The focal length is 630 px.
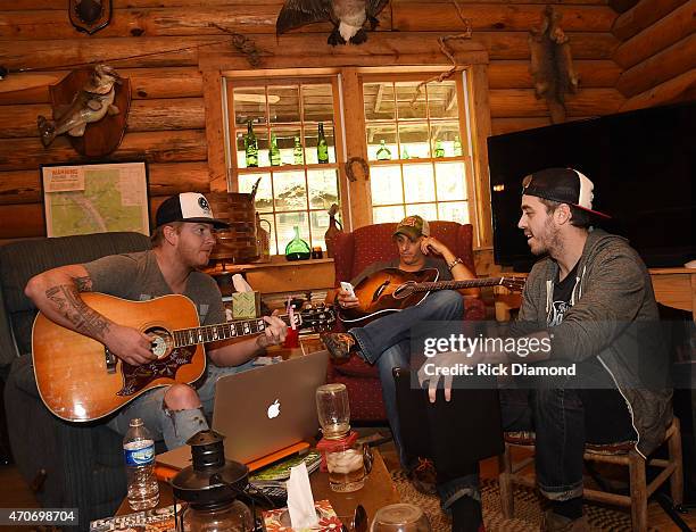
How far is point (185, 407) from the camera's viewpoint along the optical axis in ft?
6.91

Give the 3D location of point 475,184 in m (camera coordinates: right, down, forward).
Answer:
(0.99, -0.63, 4.91)

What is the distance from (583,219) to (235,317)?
65.2 inches

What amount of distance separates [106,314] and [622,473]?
7.61 ft

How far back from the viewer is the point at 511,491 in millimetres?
2512

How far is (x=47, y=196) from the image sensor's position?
169 inches

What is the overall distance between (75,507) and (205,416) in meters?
0.54

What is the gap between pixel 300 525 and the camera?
54.0 inches

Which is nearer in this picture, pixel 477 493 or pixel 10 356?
pixel 477 493

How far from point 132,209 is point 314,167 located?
4.42 feet

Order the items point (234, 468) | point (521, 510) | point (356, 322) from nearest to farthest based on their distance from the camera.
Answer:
point (234, 468) < point (521, 510) < point (356, 322)

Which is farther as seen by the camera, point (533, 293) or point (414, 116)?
point (414, 116)

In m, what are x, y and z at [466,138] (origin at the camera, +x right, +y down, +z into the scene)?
(0.93, -1.00, 4.92)

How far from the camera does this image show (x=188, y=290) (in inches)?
108

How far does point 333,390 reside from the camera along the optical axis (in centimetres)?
182

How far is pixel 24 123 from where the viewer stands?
4305 millimetres

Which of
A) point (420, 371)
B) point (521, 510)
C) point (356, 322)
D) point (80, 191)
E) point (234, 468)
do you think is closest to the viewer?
point (234, 468)

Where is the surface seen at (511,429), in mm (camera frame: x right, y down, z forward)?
(600, 600, 2324)

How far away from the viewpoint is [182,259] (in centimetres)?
268

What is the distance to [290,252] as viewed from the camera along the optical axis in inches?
179

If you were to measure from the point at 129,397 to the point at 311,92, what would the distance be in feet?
10.1

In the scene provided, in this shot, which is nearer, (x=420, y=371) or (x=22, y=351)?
(x=420, y=371)

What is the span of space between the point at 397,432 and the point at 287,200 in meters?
2.33
